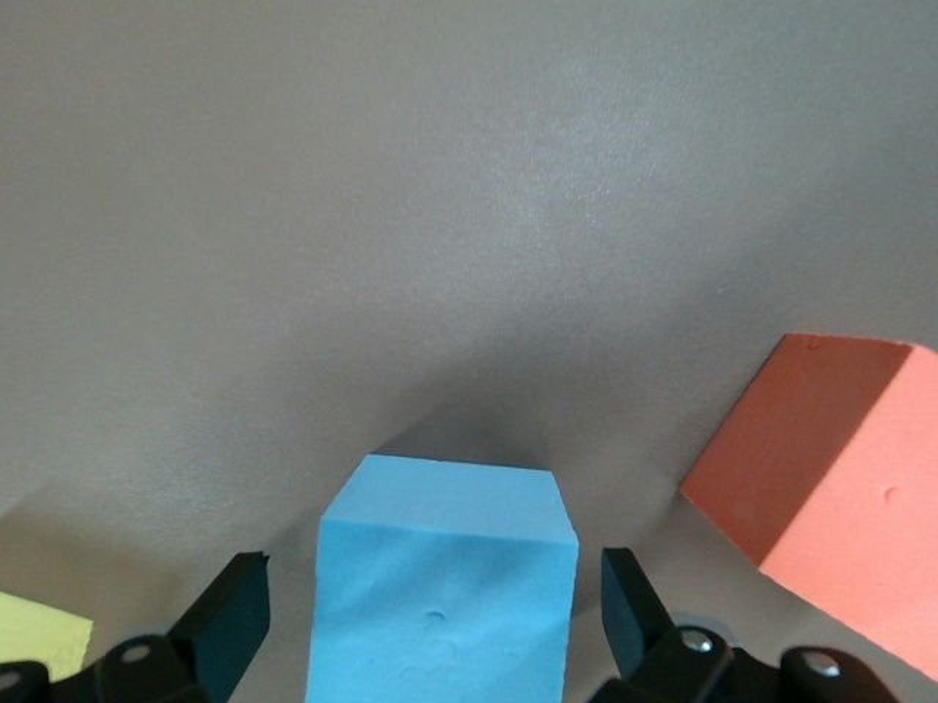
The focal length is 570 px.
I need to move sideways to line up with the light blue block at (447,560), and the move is 5mm to the right.
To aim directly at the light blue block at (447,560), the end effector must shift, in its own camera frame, up.
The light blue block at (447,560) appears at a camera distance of 127mm.
